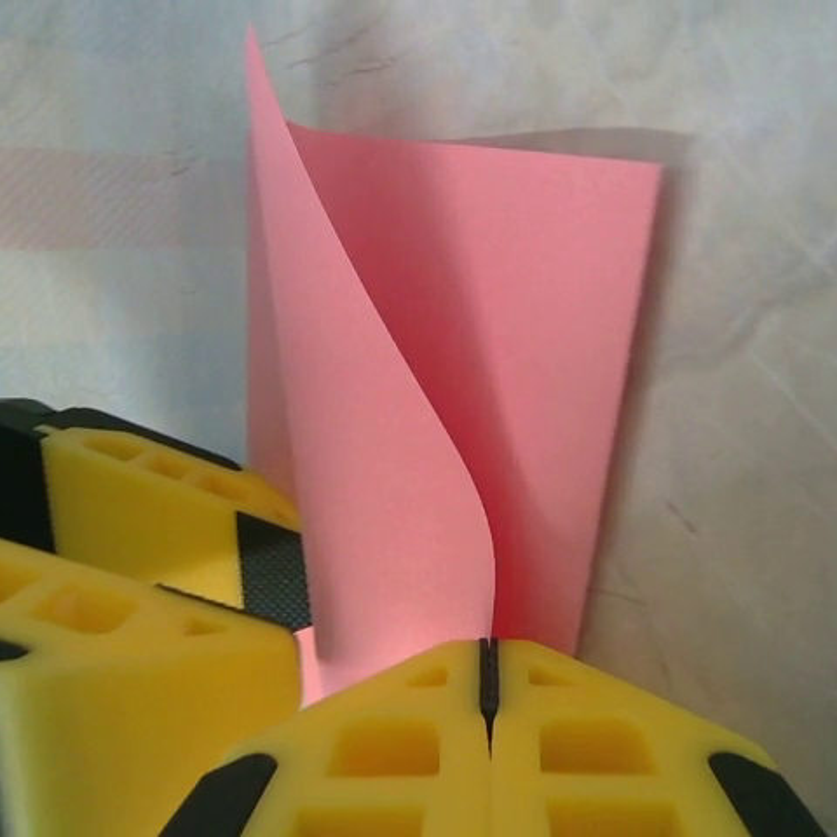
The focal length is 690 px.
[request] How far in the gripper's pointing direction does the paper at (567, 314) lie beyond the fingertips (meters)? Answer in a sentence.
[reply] Along the gripper's pointing direction, the paper at (567, 314) lies ahead of the fingertips by 0.016 m.
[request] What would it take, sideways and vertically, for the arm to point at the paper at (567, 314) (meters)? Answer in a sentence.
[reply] For a straight-on approach to the paper at (567, 314), shift the end effector 0.009 m to the right and 0.046 m up.
